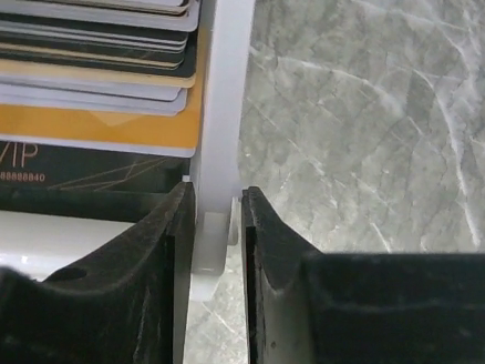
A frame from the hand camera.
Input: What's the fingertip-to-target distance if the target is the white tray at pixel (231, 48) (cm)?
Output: I estimate 5.1 cm.
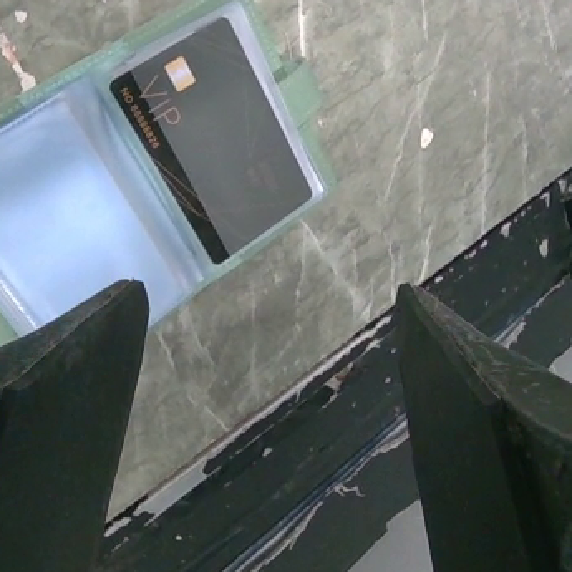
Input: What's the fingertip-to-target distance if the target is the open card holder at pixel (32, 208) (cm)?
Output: I estimate 12.5 cm.
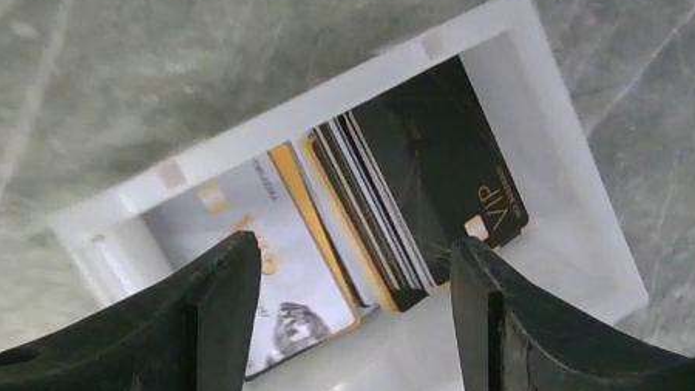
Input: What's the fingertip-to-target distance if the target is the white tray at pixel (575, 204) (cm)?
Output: I estimate 9.6 cm.
